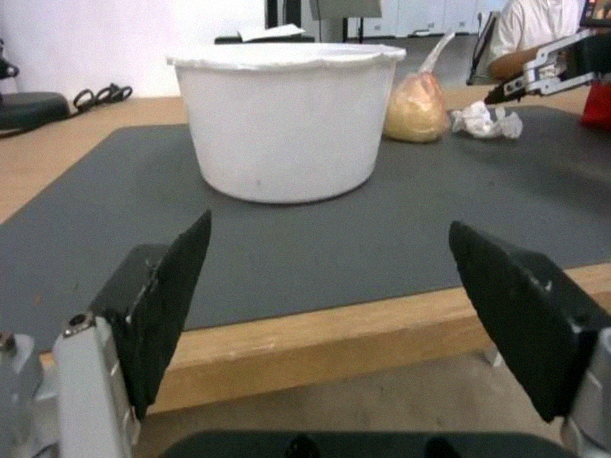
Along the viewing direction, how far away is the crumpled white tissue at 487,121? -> About 41.0 cm
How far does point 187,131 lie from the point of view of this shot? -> About 45.6 cm
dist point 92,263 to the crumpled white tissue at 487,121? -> About 45.5 cm
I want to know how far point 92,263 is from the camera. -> About 20.1 cm
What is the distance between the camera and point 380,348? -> About 16.4 cm
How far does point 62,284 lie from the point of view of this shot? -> About 18.5 cm
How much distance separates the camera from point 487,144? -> About 39.9 cm
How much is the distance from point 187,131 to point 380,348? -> About 39.3 cm
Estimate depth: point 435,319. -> About 16.6 cm
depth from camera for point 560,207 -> About 25.9 cm
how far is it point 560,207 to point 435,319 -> About 18.1 cm
